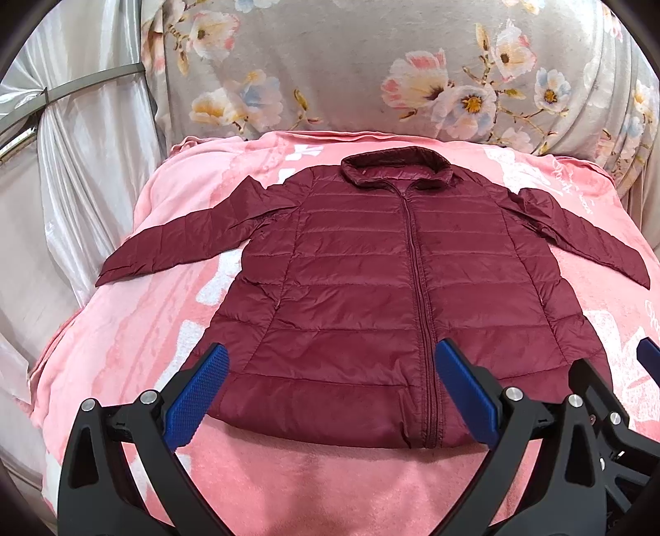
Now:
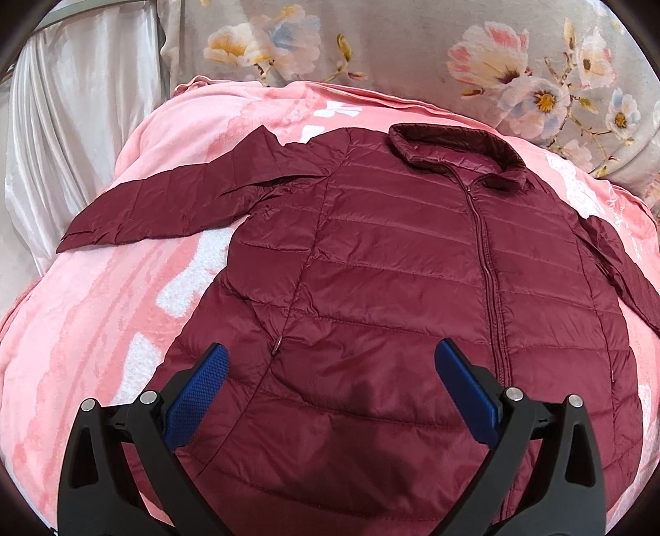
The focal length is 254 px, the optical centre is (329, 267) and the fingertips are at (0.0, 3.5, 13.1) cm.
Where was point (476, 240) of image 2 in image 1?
[405, 228]
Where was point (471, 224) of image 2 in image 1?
[402, 219]
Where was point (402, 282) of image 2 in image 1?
[348, 260]
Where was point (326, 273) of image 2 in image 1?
[302, 263]
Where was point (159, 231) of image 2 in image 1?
[188, 258]
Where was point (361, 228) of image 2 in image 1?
[322, 235]
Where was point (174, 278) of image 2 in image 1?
[206, 284]
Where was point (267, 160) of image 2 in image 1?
[256, 200]
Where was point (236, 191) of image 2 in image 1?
[239, 225]
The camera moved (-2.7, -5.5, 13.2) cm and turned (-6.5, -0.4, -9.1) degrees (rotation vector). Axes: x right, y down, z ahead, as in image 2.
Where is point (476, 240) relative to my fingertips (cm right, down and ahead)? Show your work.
Same point in image 1: (405, 228)
Lens distortion: too large to triangulate
Depth ≈ 24.2 cm
Right of the camera ≈ 15.9 cm
Down from the camera ≈ -3.0 cm
From the fingertips = (right, down, depth) - fingertips = (15.9, -3.0, 24.2) - (0.0, 3.5, 13.1) = (15.9, -6.5, 11.1) cm
Would closing now pinch that exact spot? no
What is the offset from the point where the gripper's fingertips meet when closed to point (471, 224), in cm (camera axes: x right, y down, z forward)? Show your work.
Same point in image 1: (402, 219)
Lens distortion: too large to triangulate
Depth ≈ 25.9 cm
Right of the camera ≈ 16.5 cm
Down from the camera ≈ -5.0 cm
From the fingertips = (right, down, depth) - fingertips = (16.5, -5.0, 25.9) - (0.0, 3.5, 13.1) = (16.5, -8.5, 12.8) cm
Would closing now pinch that exact spot? no
